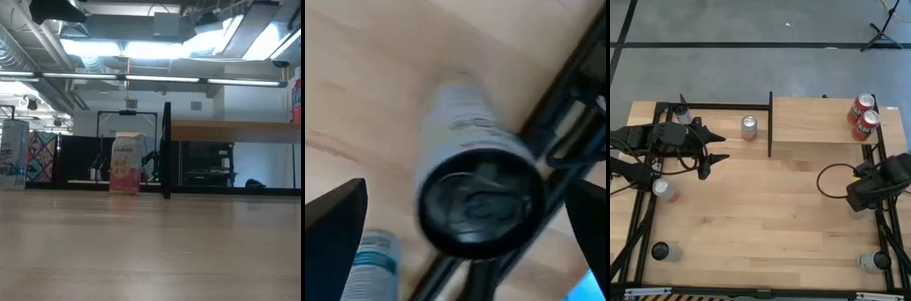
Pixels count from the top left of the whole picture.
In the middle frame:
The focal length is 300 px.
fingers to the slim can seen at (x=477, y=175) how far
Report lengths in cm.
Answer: 1.1 centimetres
